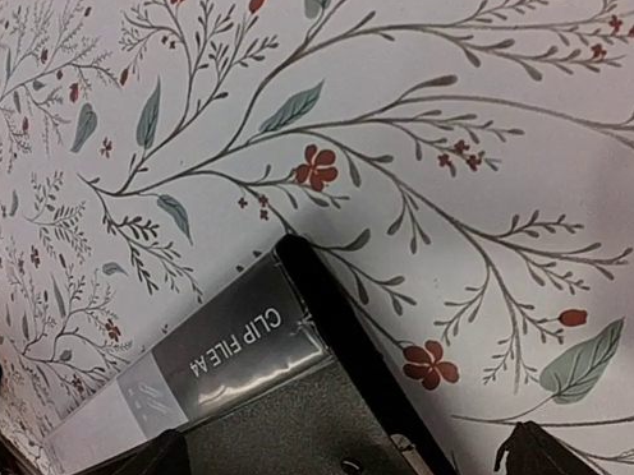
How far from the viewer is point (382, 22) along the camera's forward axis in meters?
0.124

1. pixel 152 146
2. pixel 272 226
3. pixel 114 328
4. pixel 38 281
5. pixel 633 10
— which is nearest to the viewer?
pixel 633 10

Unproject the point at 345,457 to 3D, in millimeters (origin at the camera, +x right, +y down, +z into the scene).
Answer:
(9, 73, 132)

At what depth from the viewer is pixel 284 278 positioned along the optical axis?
0.132 metres

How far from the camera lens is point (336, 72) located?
135 mm

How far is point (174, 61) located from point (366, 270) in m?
0.119

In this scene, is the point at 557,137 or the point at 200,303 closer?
the point at 557,137

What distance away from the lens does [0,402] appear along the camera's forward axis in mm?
428

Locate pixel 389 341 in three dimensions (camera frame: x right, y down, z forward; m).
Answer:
(0.024, 0.035, 0.143)

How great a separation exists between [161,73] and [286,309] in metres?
0.119

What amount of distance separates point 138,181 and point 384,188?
121mm

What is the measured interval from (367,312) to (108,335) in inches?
6.65

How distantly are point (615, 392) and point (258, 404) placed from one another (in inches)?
4.67

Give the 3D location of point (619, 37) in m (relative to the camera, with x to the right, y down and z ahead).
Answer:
(0.082, -0.055, 0.090)

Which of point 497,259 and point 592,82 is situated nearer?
point 592,82

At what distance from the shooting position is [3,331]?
0.352 m

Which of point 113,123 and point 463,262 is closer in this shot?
point 463,262

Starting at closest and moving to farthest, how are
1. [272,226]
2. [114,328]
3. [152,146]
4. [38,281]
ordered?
1. [272,226]
2. [152,146]
3. [114,328]
4. [38,281]

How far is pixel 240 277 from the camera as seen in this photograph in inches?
5.61

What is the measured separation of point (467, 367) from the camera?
0.426 feet

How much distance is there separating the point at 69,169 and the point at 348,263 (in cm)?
18.3

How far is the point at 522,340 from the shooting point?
12.0 centimetres

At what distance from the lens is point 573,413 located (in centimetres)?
11.4
